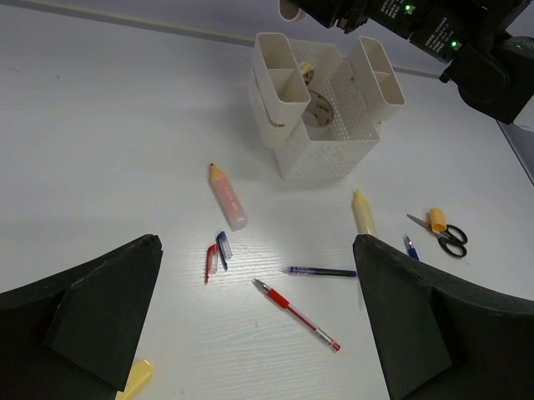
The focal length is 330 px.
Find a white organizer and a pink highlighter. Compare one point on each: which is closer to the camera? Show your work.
White organizer: at (359, 83), depth ≈ 49.1 cm
Pink highlighter: at (232, 210), depth ≈ 43.7 cm
Depths: 43.7 < 49.1
Answer: pink highlighter
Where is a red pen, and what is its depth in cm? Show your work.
Pixel: (277, 297)
Opposite edges: (253, 279), (340, 349)
Apparent size = sqrt((340 - 253)^2 + (349 - 279)^2) = 112 px
Real size ≈ 13.7 cm
Distance = focal length * real size / apparent size = 330 * 13.7 / 112 = 40.4 cm
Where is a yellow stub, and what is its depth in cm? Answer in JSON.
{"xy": [139, 377], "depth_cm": 31.9}
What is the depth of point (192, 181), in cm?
45.1
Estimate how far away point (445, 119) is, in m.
0.718
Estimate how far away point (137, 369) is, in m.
0.323
